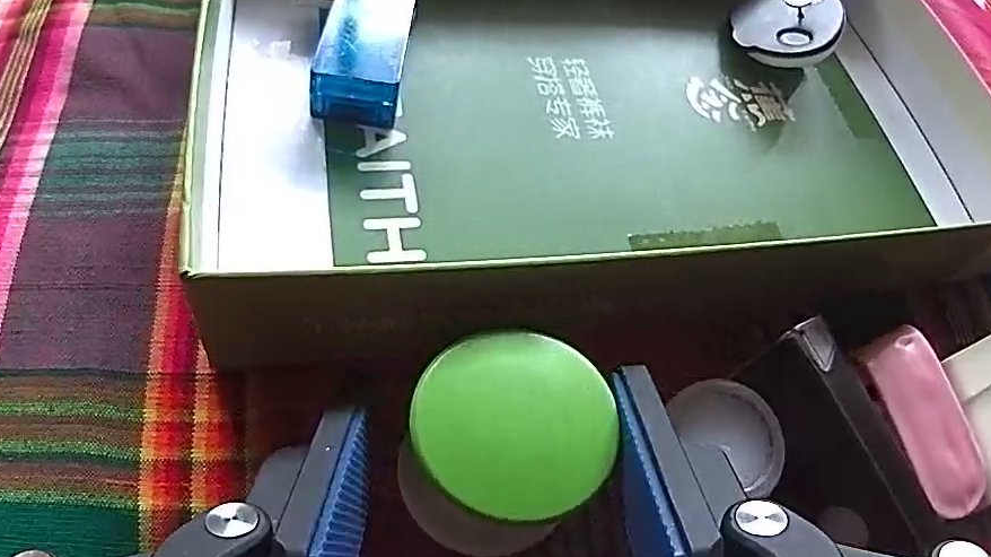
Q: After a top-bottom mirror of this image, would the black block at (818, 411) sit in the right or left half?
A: right
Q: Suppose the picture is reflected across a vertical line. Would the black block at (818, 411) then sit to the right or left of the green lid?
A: left
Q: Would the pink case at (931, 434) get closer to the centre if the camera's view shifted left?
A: no
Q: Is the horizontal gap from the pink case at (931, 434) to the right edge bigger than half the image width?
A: no
